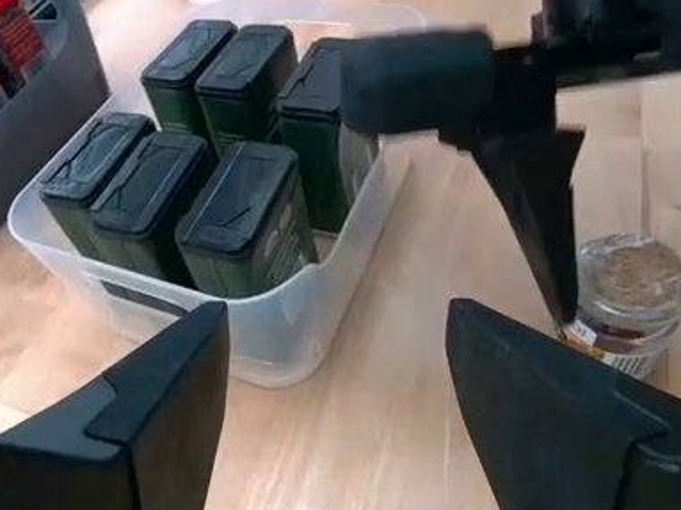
1. find the forward offset of the lid at x=223, y=226 from the fingertips along the gripper's axis
(in cm) Number only.
10.1
2. How far would my fingertips travel in a straight line to get to the jar at x=633, y=276 in cm? Number only.
14.8
3. I need to line up with the lid at x=223, y=226. How far sideways in cm? Number only. Use signs: + is right.
-3.0
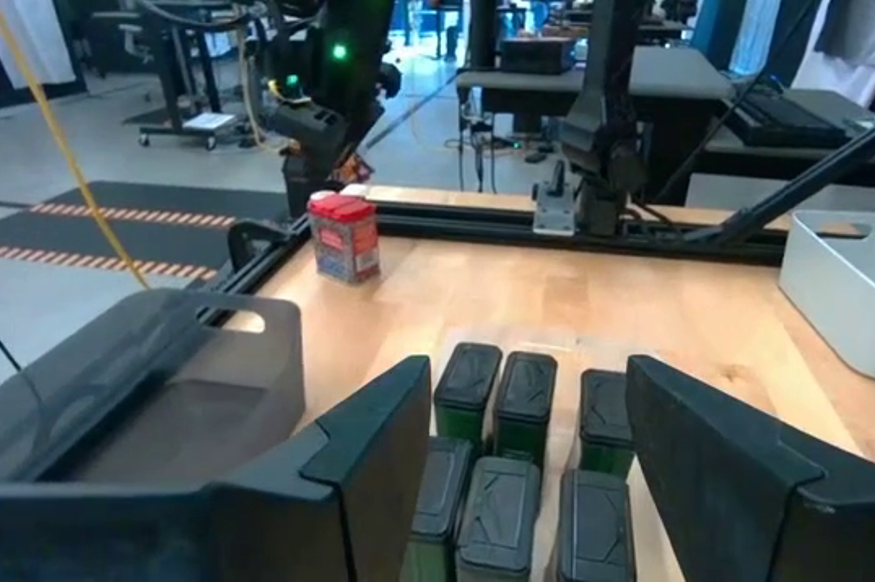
4. find the forward offset of the container at x=521, y=410 from the fingertips along the gripper's axis
(in cm) Number only.
14.9
